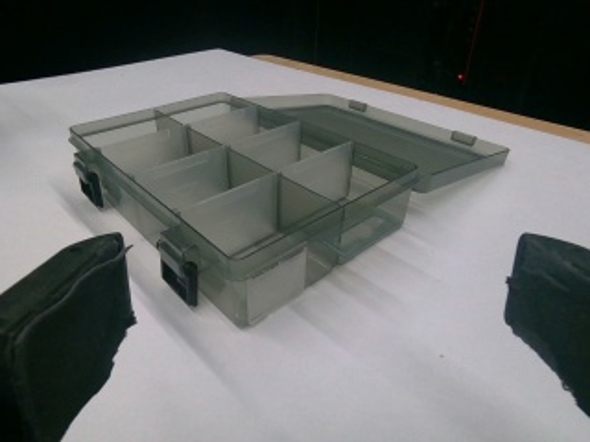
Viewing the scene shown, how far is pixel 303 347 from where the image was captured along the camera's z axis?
17.4 centimetres

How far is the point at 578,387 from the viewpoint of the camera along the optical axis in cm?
7.0

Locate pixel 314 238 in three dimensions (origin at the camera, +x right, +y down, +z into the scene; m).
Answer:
(0.008, 0.008, 0.178)

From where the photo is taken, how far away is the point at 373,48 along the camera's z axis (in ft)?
5.068

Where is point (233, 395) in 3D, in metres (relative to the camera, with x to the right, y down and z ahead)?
(-0.024, 0.067, 0.154)

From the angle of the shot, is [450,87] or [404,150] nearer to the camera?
[404,150]

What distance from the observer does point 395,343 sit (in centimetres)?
17.8

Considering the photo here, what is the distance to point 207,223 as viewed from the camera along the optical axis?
0.656ft

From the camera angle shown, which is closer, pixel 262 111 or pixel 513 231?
pixel 513 231

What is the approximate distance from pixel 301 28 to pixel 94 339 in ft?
4.961

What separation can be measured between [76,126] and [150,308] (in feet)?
0.518

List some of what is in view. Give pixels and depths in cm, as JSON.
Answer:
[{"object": "box", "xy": [233, 196], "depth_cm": 20.3}]

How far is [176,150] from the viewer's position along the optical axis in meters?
0.277

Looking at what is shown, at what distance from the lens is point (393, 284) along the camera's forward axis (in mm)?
210

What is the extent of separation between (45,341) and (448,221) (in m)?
0.246

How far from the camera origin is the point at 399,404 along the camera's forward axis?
0.154 meters

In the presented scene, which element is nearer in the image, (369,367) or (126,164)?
(369,367)
